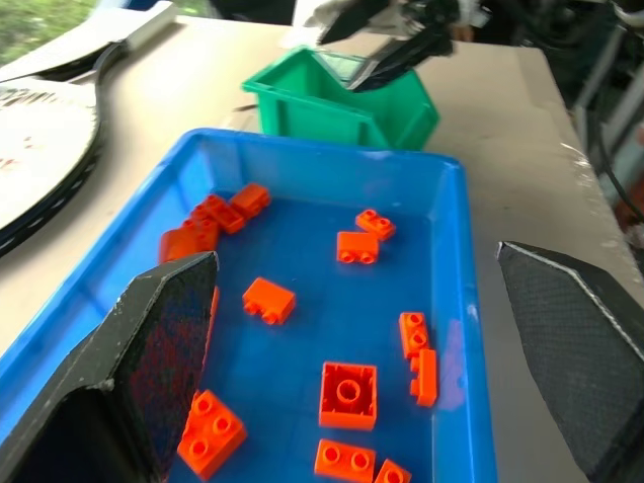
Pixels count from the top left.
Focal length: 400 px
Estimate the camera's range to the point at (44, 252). 12.5 in.
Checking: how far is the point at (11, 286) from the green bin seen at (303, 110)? 10.4 in.
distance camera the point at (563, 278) 2.9 in.
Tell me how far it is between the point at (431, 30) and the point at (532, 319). 10.1 in.
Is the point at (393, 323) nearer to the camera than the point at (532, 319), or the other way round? The point at (532, 319).
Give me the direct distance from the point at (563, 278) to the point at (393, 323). 8.0 in.
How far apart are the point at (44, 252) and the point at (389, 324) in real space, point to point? 10.9 in.
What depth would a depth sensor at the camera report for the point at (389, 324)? 10.6 in.
